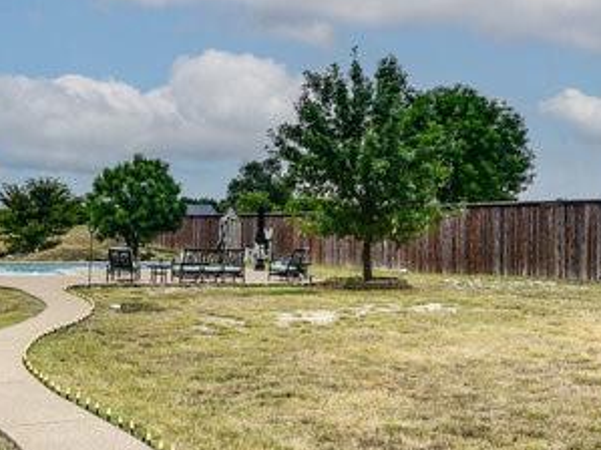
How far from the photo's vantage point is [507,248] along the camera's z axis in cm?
2863

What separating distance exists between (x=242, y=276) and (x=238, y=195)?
54.7 meters

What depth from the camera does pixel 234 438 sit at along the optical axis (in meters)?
7.56

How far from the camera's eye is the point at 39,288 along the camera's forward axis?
22.0 m

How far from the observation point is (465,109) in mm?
58449

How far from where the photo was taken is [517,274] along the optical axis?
28.2m

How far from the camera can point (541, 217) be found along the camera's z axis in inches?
1078

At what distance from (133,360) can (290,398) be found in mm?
3091

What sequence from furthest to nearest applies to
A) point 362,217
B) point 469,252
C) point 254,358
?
point 469,252 → point 362,217 → point 254,358

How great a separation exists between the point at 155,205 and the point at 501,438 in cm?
2921

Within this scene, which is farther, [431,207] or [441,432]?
[431,207]

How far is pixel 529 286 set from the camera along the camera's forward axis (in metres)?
24.4

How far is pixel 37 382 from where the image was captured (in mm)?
9722

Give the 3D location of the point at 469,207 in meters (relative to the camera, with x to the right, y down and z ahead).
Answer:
(4.97, -0.52, 30.24)

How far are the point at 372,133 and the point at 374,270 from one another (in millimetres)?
10323

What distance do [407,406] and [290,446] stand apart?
2.01 m

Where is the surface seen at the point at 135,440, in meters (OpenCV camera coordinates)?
(-1.21, 1.59, 7.19)

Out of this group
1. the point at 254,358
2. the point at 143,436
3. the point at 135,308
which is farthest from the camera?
the point at 135,308

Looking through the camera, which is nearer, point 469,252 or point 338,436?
point 338,436

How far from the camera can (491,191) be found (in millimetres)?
58105

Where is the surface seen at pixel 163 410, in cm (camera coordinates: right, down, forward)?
(-120, 163, 857)

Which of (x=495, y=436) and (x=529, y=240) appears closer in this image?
(x=495, y=436)

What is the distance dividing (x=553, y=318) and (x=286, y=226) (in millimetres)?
21278
